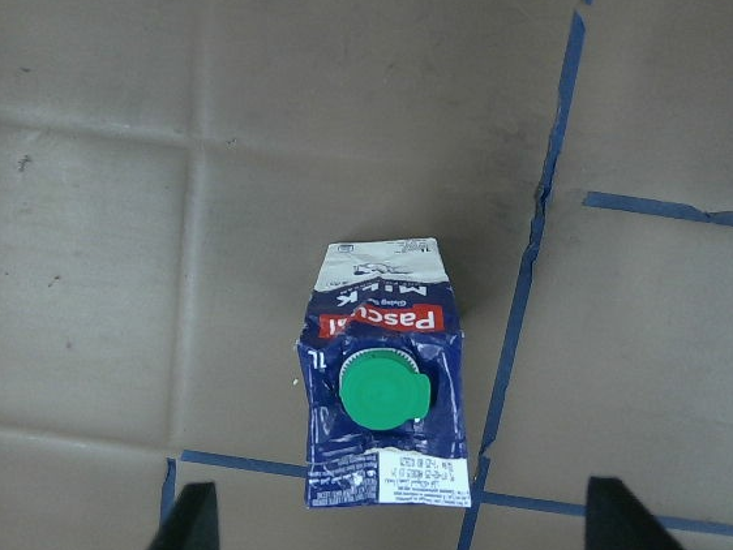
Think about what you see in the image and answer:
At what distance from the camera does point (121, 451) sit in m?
0.466

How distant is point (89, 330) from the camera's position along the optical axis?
17.38 inches

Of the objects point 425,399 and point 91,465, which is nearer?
point 425,399

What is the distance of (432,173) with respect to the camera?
410 millimetres

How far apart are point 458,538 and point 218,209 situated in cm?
31.5

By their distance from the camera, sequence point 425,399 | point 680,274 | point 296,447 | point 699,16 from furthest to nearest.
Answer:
point 296,447 → point 680,274 → point 699,16 → point 425,399

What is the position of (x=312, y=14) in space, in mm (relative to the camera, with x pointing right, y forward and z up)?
(-35, 386, 166)

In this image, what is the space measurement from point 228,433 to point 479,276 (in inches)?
8.74

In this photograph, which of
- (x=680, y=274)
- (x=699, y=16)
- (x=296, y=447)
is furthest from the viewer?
(x=296, y=447)

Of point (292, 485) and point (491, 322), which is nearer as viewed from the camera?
point (491, 322)

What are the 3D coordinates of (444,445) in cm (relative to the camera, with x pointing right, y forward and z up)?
(3.1, 24.6, -6.9)

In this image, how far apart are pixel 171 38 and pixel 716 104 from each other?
0.357 meters

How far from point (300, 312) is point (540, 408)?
19.1 centimetres

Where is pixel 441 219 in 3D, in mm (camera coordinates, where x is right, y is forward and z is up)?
(51, 418, 38)

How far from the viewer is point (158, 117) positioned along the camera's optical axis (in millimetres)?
403

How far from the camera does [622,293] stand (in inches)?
16.92

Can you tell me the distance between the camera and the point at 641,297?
1.412 ft

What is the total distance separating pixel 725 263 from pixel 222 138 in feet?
1.167

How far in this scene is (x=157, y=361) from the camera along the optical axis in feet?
1.466

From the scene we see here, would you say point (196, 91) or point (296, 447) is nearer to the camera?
point (196, 91)

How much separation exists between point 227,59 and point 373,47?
95 millimetres

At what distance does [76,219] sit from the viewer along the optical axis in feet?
1.381

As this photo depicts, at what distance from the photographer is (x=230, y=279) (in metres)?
0.431
